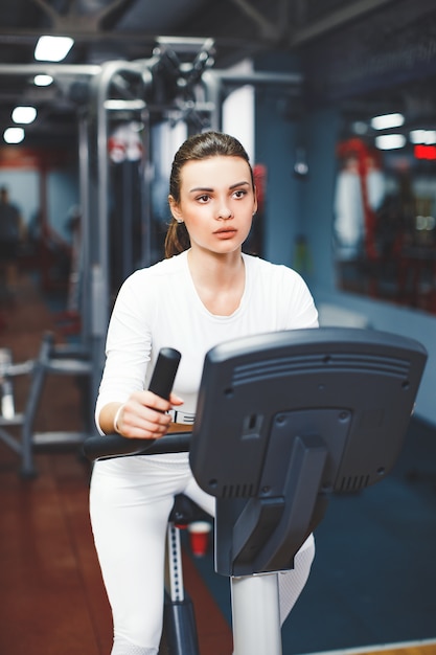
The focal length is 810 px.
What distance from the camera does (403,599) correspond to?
271 centimetres

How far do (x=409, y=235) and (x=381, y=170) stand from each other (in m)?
0.71

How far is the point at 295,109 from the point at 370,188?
37.2 inches

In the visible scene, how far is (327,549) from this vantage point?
3.13 metres

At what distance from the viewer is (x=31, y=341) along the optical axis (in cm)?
816

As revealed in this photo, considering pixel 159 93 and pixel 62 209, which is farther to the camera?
pixel 62 209

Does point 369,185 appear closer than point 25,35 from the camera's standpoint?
No

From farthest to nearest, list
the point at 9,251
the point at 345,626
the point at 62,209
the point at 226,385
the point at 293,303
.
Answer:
the point at 62,209 > the point at 9,251 > the point at 345,626 > the point at 293,303 > the point at 226,385

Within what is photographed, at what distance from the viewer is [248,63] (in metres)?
7.27

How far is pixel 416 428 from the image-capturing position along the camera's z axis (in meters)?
4.98

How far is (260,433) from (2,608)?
2.03m

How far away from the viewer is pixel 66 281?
12531mm

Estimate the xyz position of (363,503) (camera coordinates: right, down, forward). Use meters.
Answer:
(0.65, 0.79, 3.63)

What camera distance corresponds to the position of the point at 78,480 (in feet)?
13.1

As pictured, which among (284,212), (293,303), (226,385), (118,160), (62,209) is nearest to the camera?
(226,385)

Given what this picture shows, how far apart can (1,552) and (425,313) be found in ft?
9.98

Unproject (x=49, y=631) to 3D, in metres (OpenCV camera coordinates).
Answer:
(-0.52, 0.95, 2.52)

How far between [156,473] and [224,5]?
6.57m

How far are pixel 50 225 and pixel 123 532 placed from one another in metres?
15.8

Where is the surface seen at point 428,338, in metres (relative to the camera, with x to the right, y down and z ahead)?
(1.29, 0.07, 4.98)

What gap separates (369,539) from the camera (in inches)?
127

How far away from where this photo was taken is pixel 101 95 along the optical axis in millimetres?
3500

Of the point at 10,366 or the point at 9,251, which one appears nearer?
the point at 10,366
